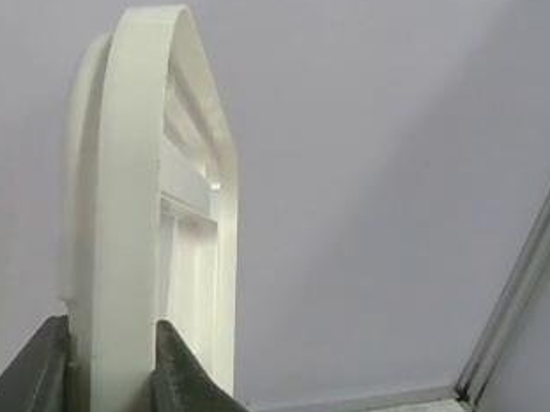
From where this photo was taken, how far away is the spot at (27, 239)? Maybe 28.2 inches.
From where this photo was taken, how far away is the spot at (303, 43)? Maybe 29.7 inches.
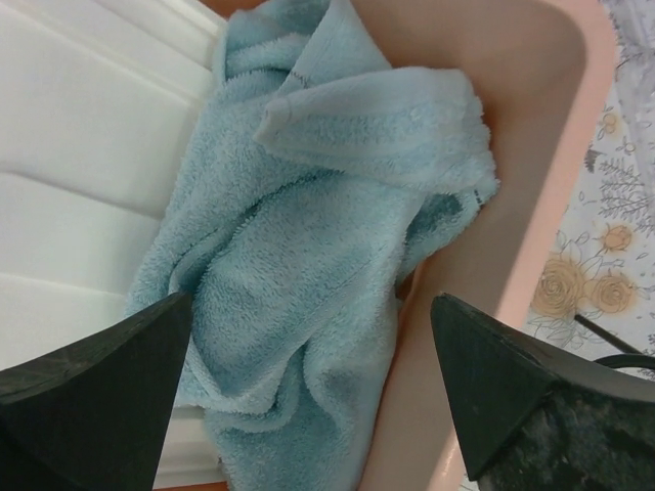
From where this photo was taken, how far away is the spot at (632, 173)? Maybe 12.5 inches.
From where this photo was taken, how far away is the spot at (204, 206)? Maybe 6.8 inches.
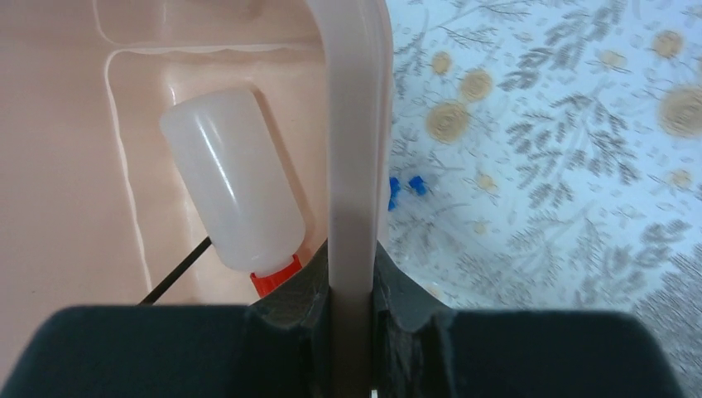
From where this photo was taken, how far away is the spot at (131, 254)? Maybe 9.8 inches.
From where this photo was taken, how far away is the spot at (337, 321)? Maybe 3.7 inches.
